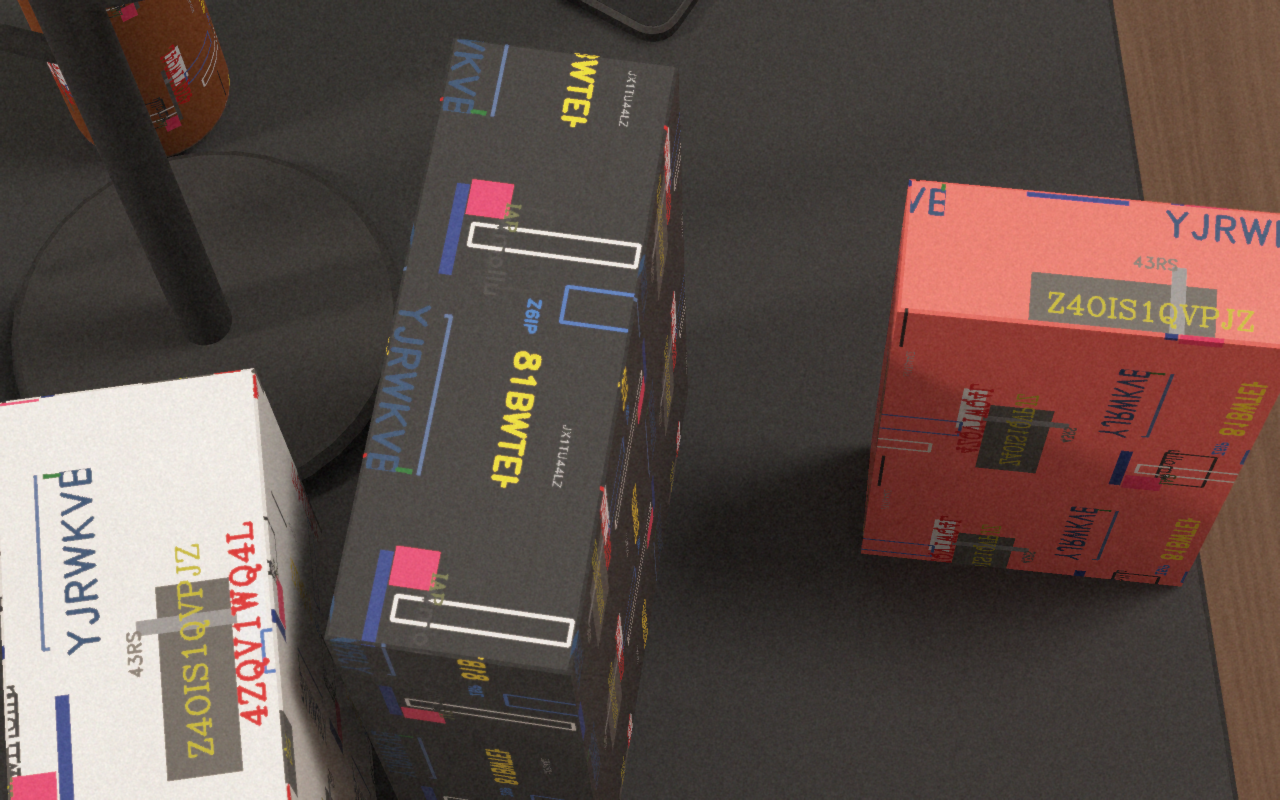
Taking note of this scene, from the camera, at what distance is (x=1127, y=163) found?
845 mm

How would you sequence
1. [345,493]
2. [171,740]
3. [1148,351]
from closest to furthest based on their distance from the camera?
[171,740]
[1148,351]
[345,493]

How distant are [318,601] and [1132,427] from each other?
0.713ft

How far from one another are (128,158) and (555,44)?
8.14 inches

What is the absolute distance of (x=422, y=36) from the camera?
87.1 cm

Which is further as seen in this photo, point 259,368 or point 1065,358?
point 259,368

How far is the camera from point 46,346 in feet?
2.676

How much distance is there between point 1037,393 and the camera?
66.8cm

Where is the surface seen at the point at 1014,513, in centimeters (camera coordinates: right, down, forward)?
(10.7, 3.2, 74.9)

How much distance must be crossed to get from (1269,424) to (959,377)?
1.065 m

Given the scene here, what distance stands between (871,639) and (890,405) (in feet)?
0.399

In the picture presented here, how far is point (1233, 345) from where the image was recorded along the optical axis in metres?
0.628

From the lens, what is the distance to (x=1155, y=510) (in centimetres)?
73.4

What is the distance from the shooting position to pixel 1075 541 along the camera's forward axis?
0.764 metres

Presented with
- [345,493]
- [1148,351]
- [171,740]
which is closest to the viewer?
[171,740]

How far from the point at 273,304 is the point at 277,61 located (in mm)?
97

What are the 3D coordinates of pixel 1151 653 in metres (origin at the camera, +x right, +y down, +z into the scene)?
(0.153, 0.076, 0.782)

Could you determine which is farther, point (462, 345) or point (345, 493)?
point (345, 493)

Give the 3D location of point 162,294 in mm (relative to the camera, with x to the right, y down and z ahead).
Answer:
(-150, -33, 821)

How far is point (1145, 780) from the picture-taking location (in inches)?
30.19

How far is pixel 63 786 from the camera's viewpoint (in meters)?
0.575

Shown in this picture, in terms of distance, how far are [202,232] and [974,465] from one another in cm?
26.6
